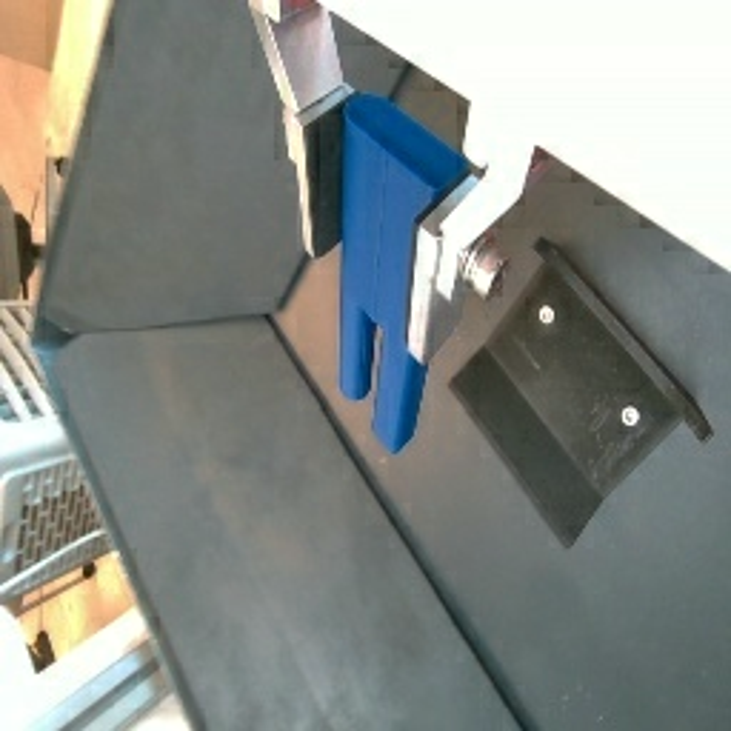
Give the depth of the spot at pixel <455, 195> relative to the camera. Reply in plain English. Roughly 0.109m.
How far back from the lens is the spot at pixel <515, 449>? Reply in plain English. Close to 0.323m.
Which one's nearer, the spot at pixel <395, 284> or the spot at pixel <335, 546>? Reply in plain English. The spot at pixel <395, 284> is the nearer one.
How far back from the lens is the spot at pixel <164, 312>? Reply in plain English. 0.460m from the camera.
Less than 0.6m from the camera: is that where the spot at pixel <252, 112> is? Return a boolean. True
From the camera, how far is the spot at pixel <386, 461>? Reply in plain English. 0.416m, roughly.
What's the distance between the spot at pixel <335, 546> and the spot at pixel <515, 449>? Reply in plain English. Close to 0.173m.
